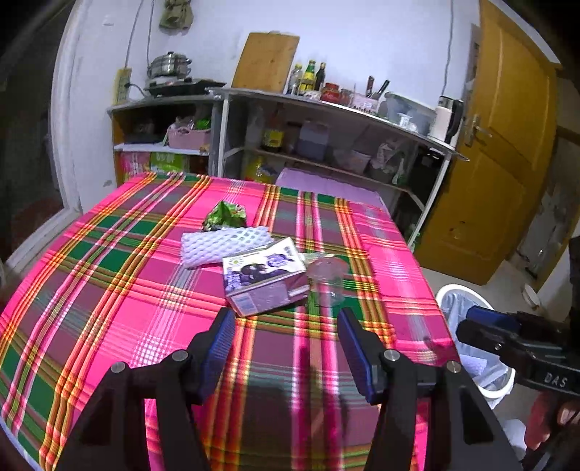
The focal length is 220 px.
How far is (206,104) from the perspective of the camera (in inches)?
31.38

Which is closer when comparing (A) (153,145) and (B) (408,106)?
(B) (408,106)

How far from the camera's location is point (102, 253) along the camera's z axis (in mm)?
220

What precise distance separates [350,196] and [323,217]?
689mm

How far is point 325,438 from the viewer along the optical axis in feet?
0.404

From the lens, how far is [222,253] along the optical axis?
239 millimetres

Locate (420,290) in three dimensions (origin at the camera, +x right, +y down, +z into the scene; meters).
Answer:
(0.192, 0.053, 0.278)

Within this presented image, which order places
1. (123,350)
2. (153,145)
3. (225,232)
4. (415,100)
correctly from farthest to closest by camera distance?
(153,145) → (415,100) → (225,232) → (123,350)

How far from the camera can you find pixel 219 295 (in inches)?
8.59

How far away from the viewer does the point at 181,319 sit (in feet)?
0.610

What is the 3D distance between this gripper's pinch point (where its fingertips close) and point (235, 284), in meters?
0.071

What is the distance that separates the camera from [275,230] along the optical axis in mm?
328

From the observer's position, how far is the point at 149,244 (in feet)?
0.830

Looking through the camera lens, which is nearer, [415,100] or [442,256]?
[415,100]

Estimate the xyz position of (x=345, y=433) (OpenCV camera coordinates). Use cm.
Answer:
(4.5, 14.1, 12.7)

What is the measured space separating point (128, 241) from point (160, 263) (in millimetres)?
75

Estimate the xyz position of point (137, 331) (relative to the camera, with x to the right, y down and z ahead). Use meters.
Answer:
(-0.138, 0.072, 0.162)

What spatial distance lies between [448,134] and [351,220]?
767 millimetres

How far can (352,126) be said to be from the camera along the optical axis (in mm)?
1125

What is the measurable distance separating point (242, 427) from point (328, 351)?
0.337 feet

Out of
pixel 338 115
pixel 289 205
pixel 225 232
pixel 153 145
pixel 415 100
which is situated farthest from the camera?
pixel 338 115

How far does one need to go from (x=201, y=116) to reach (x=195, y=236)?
921 millimetres

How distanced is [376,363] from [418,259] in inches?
53.25

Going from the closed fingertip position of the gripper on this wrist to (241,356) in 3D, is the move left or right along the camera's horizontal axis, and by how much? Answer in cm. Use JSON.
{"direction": "left", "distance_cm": 3.9}

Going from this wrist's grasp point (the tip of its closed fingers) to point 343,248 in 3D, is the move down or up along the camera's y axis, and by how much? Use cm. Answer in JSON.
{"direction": "up", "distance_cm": 4.2}

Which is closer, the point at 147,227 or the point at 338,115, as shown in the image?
the point at 147,227

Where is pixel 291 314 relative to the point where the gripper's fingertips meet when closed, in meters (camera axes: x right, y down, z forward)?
(0.004, 0.026, 0.085)
